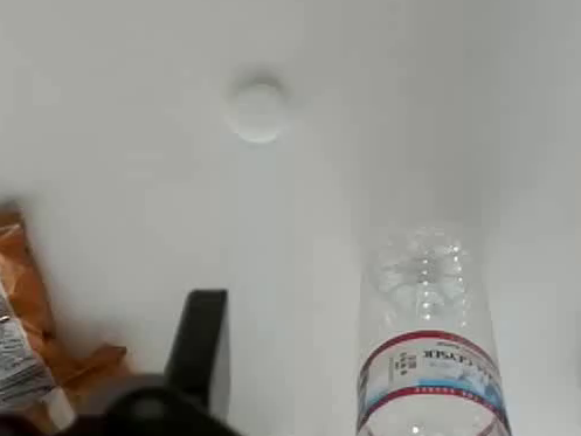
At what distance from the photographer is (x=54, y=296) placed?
1.544 ft

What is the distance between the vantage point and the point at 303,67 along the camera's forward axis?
1.312 feet

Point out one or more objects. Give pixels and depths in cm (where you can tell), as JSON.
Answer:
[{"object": "small white lid", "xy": [257, 111], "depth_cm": 41.1}, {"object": "clear labelled bottle", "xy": [431, 382]}]

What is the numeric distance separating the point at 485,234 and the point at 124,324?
202mm

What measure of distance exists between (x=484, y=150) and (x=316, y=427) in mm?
195

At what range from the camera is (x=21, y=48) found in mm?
409

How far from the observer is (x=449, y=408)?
315 mm

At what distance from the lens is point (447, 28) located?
38.6 centimetres

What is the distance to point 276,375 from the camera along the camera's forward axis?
19.04 inches

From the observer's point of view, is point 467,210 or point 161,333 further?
point 161,333

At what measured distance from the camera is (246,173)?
428 millimetres

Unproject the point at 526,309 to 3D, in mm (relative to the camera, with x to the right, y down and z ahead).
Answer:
(124, 48, 450)

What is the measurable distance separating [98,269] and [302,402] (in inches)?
5.43

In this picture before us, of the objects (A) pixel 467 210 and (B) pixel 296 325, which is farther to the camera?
(B) pixel 296 325

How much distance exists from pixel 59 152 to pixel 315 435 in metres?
0.22

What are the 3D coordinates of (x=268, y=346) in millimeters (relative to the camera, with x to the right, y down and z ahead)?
(-12, 71, 475)

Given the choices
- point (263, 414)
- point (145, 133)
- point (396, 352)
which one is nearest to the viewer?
point (396, 352)

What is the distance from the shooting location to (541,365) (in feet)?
1.53
